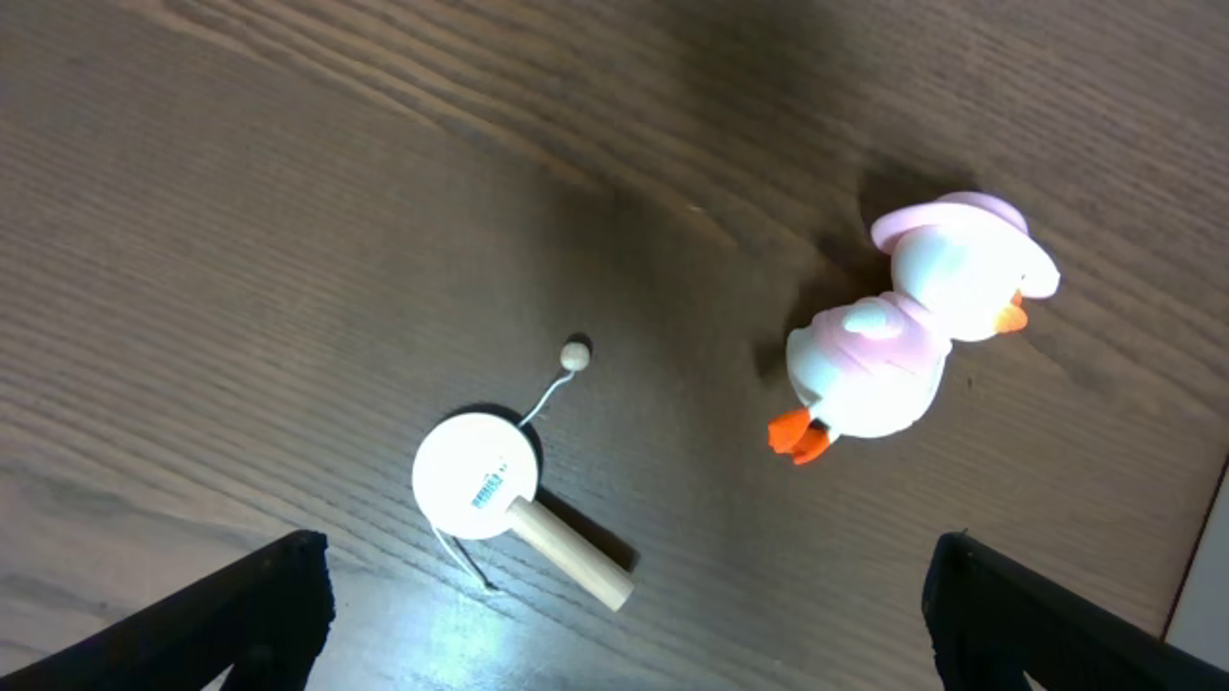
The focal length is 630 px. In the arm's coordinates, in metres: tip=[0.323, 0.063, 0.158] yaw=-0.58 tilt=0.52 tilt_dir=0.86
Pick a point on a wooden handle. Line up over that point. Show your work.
Wooden handle: at (544, 530)
Where the gripper would land: (586, 450)
Offset right in the image ≈ -0.017 m
Offset up in the image ≈ -0.031 m
Image right, in the arm's axes = (cos(yaw), sin(yaw)) = (cos(-0.58), sin(-0.58)) = (0.836, -0.548)
Image up, in the arm's axes = (-sin(yaw), cos(yaw)) = (0.548, 0.836)
Move = offset right × image right + offset up × image up = -0.017 × (0.836, -0.548) + (-0.031) × (0.548, 0.836) = (-0.031, -0.017) m
Target = tip + move = (0.323, 0.063) + (-0.031, -0.017) = (0.292, 0.046) m
Length of the move = √((-0.031)² + (-0.017)²) = 0.035 m
Lined up before moving (within 0.02 m)? 0.035 ≥ 0.02, so no
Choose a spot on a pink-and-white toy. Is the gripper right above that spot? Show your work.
Pink-and-white toy: at (970, 265)
Where the gripper would land: (586, 450)
Offset right in the image ≈ 0.135 m
Offset up in the image ≈ 0.071 m
Image right, in the arm's axes = (cos(yaw), sin(yaw)) = (cos(-0.58), sin(-0.58)) = (0.836, -0.548)
Image up, in the arm's axes = (-sin(yaw), cos(yaw)) = (0.548, 0.836)
Move = offset right × image right + offset up × image up = 0.135 × (0.836, -0.548) + 0.071 × (0.548, 0.836) = (0.152, -0.015) m
Target = tip + move = (0.323, 0.063) + (0.152, -0.015) = (0.475, 0.048) m
Length of the move = √(0.152² + (-0.015)²) = 0.153 m
Lined up (within 0.02 m)? 0.153 ≥ 0.02, so no
